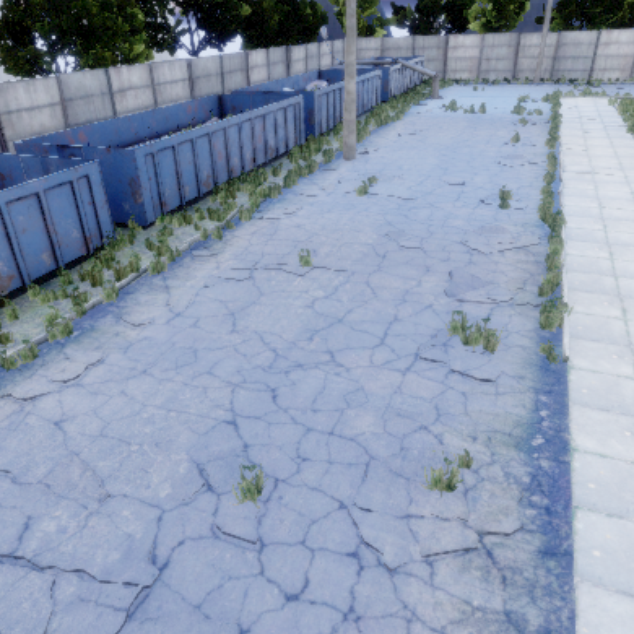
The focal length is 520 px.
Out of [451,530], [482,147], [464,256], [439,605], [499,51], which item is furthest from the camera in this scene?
[499,51]

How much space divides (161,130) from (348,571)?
1979cm

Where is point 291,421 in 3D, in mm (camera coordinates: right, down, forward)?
(-384, 1520, 7551)

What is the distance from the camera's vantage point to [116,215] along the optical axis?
584 inches

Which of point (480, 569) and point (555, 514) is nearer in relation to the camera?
point (480, 569)

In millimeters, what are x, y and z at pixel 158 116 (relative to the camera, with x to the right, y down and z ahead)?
(-6429, -8095, 20667)

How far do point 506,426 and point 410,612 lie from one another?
10.4 ft

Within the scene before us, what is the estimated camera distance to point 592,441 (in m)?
7.15

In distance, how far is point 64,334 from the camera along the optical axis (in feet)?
31.8

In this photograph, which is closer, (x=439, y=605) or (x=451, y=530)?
(x=439, y=605)

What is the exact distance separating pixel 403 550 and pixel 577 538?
1.92 m

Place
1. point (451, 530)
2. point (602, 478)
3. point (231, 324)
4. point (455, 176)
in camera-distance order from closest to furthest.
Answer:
point (451, 530), point (602, 478), point (231, 324), point (455, 176)

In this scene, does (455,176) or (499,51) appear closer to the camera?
(455,176)

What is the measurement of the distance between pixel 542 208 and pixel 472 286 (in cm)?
514

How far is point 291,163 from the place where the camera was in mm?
21435

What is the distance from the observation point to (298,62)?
123 ft

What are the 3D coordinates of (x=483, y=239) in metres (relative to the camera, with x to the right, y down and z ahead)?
(4.27, -2.00, 13.62)

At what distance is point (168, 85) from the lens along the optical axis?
25.0 meters

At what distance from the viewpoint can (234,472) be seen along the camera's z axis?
6674mm

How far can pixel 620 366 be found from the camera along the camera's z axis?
864cm

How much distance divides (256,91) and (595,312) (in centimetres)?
2019

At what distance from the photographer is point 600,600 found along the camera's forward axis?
206 inches

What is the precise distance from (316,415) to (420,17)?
53.6 metres
